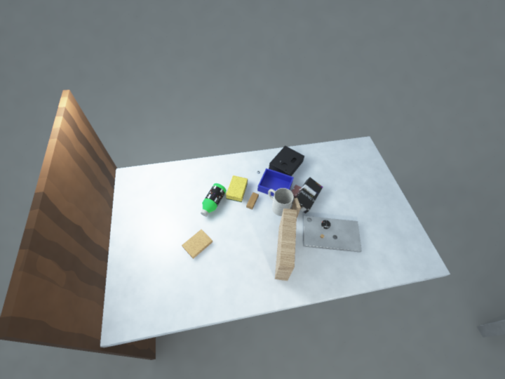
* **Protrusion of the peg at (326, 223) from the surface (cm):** 1.0
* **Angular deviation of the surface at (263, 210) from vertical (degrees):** 90
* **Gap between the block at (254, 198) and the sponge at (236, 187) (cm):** 2.8
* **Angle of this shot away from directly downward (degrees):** 34
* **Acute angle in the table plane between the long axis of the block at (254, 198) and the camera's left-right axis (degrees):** 68
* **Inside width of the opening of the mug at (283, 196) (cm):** 7.2
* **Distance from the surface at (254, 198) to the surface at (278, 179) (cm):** 15.8
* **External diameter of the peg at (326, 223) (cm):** 3.6
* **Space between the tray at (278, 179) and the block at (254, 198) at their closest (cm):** 2.4
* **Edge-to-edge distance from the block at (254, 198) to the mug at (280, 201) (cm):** 4.4
